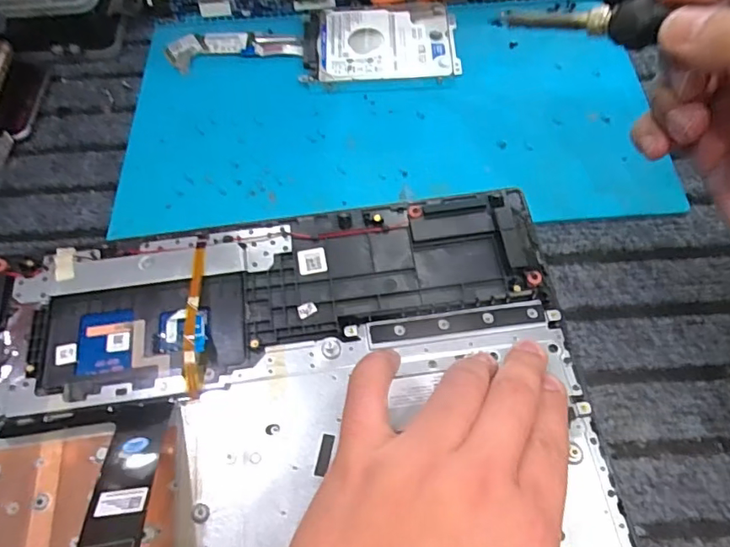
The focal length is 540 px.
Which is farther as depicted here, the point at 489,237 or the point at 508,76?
the point at 508,76

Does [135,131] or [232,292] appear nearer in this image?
[232,292]

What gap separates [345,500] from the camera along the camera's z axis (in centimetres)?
19.2

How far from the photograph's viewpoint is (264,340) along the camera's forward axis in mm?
287

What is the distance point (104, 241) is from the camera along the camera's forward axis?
12.72 inches

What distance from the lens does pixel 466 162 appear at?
0.342m

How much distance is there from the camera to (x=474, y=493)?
186 millimetres

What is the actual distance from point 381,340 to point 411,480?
103mm

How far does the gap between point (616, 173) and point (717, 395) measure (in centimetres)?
14.1

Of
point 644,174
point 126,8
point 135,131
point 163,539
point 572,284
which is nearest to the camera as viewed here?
point 163,539

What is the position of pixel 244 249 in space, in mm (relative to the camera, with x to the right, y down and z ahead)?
(-70, -14, 313)

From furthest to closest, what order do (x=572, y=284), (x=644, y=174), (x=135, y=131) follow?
(x=135, y=131) > (x=644, y=174) > (x=572, y=284)

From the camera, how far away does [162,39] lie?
0.419 meters

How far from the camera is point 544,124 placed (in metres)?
0.356

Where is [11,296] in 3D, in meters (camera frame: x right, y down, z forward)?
(-0.204, 0.013, 0.308)

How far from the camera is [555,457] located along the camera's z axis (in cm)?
22.0

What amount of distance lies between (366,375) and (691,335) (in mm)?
182

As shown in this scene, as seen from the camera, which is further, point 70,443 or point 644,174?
point 644,174

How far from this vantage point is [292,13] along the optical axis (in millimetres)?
419

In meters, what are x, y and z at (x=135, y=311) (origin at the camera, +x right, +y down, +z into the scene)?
(-0.128, 0.021, 0.299)

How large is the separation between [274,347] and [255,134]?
15.6cm

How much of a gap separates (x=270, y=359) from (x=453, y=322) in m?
0.099

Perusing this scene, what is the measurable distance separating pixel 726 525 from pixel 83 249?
0.364 meters
